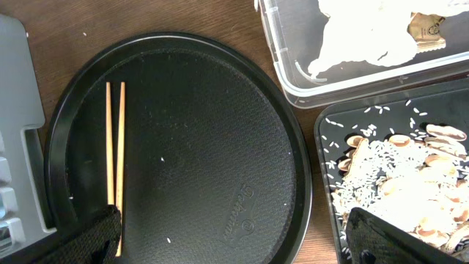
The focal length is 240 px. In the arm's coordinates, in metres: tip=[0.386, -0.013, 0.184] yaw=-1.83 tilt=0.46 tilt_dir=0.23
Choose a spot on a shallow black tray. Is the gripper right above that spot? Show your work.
Shallow black tray: at (217, 201)
Spot straight below the gripper: (269, 157)
Gap right in the picture ~ -0.065 m
Gap up in the picture ~ -0.056 m
Picture right, in the arm's axes = (cos(yaw), sin(yaw)) = (cos(-1.83), sin(-1.83)) = (-0.256, -0.967)
Picture up, in the arm's axes = (-sin(yaw), cos(yaw)) = (0.967, -0.256)
Move = gap right * picture right + gap up * picture up = -0.065 * (-0.256, -0.967) + (-0.056) * (0.967, -0.256) = (-0.038, 0.077) m
Target = tip + move = (0.386, -0.013) + (-0.038, 0.077) = (0.348, 0.064) m
Distance to move = sqrt((-0.038)**2 + 0.077**2) = 0.086 m
Lined up (within 0.02 m)? 0.086 >= 0.02, so no
